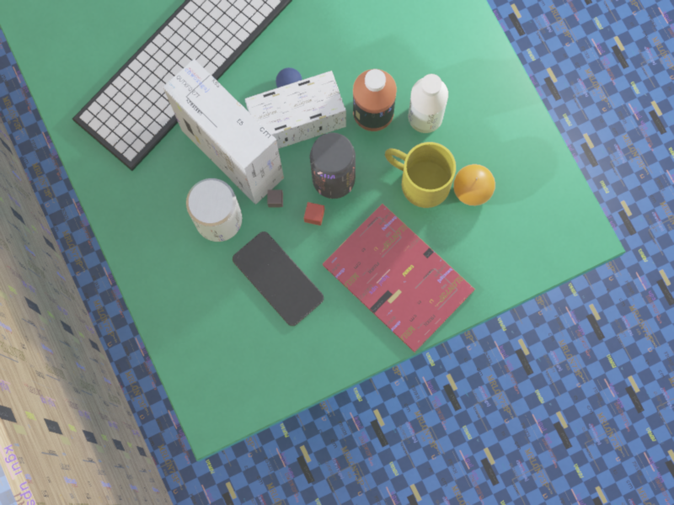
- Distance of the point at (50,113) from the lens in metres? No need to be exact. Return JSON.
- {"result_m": 1.9}
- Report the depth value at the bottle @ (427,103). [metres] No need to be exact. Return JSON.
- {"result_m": 1.8}
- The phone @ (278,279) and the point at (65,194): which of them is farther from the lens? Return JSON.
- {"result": "point at (65,194)"}
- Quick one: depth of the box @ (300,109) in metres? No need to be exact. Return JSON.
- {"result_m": 1.8}
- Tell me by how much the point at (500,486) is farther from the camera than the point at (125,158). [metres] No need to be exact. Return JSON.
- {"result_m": 0.5}
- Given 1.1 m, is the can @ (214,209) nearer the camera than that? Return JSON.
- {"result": false}
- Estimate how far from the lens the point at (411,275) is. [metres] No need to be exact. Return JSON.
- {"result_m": 1.8}
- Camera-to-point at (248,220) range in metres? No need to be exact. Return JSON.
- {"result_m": 1.8}
